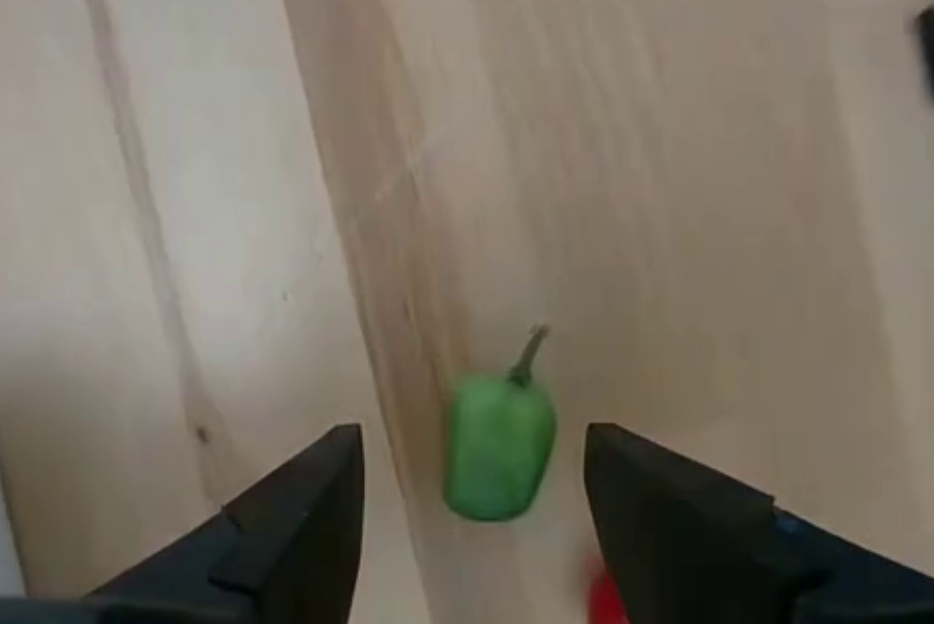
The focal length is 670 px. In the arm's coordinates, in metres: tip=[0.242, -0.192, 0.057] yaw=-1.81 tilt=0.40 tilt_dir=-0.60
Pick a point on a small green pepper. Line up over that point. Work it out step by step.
Small green pepper: pixel (498, 444)
Where the gripper would land: (423, 434)
Offset right in the picture ≈ 0.014 m
Offset up in the picture ≈ -0.001 m
Picture right, in the arm's axes = (cos(yaw), sin(yaw)) = (cos(-1.81), sin(-1.81)) = (-0.237, -0.972)
Picture up, in the arm's axes = (-sin(yaw), cos(yaw)) = (0.972, -0.237)
Move = offset right × picture right + offset up × picture up = 0.014 × (-0.237, -0.972) + (-0.001) × (0.972, -0.237) = (-0.004, -0.013) m
New position = tip + move = (0.242, -0.192) + (-0.004, -0.013) = (0.238, -0.205) m
Distance to move = √((-0.004)² + (-0.013)²) = 0.014 m
Lined up before moving (within 0.02 m)? 0.014 < 0.02, so yes
